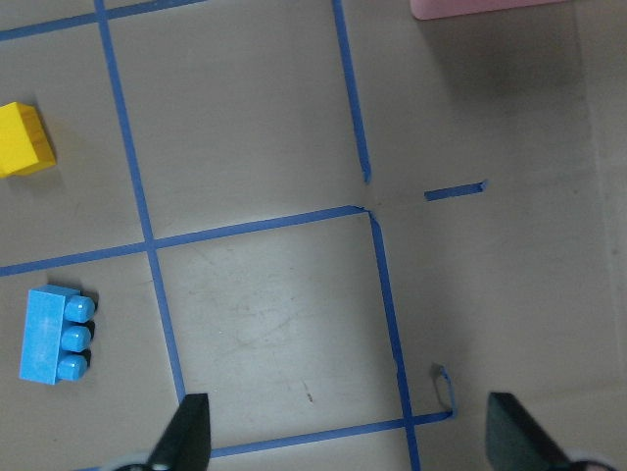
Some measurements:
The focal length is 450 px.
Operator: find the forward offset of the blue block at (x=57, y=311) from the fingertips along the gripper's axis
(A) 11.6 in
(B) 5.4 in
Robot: A
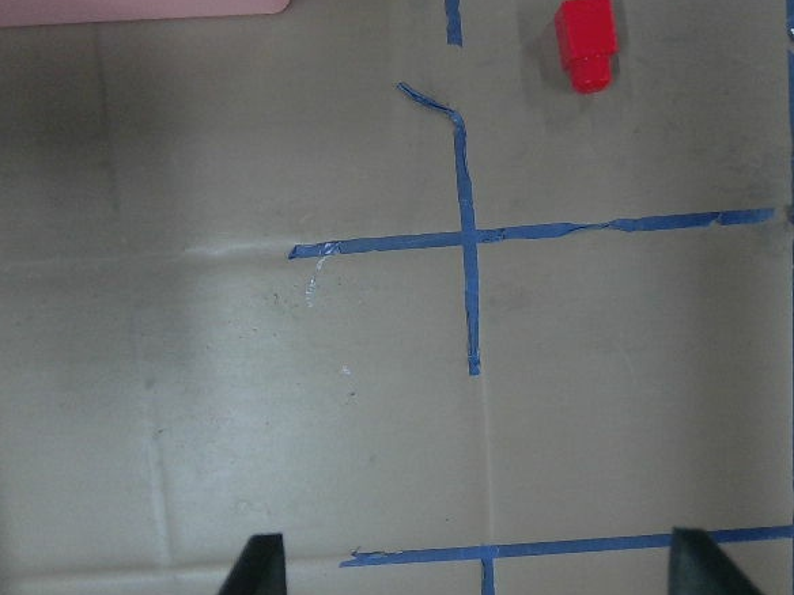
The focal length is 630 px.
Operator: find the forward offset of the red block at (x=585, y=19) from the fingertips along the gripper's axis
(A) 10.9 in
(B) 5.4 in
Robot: A
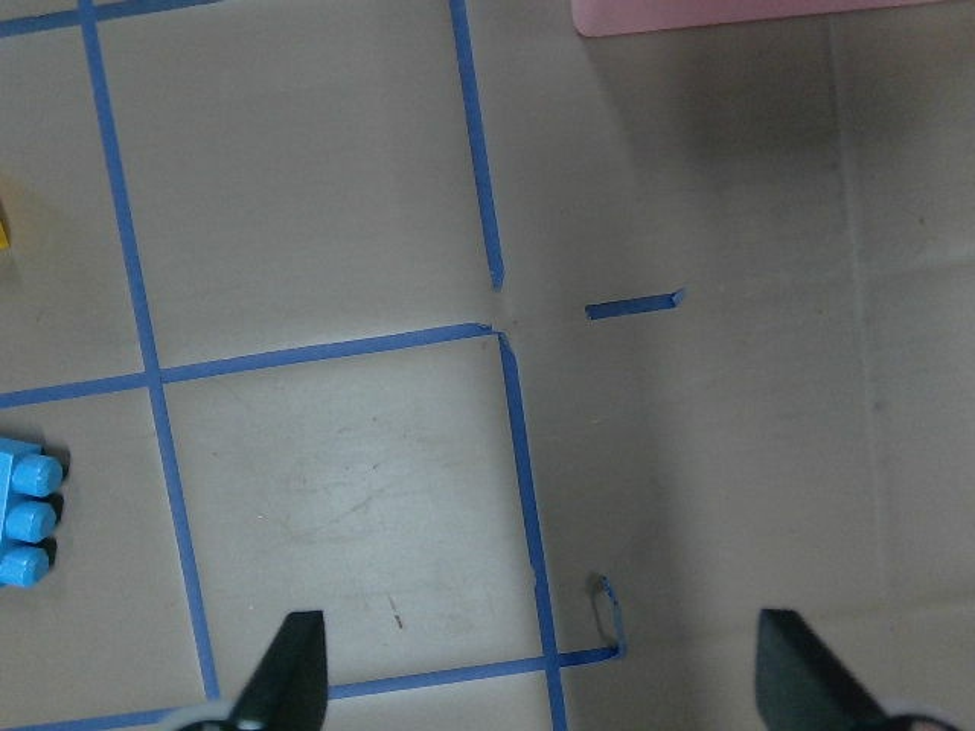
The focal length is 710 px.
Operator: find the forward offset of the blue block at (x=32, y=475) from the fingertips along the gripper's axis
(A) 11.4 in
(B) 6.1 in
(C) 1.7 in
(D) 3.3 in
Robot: A
